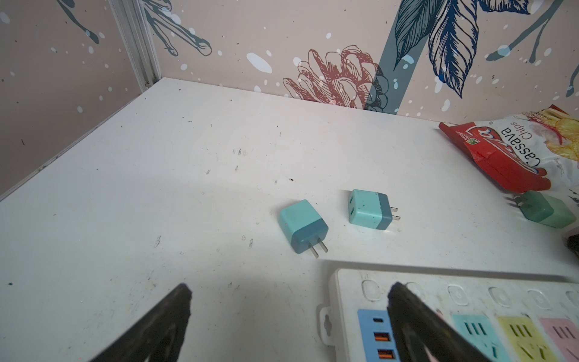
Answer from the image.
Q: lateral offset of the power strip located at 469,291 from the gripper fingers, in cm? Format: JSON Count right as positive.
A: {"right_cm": 17.3}
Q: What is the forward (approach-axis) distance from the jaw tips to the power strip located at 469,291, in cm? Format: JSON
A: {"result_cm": 6.2}
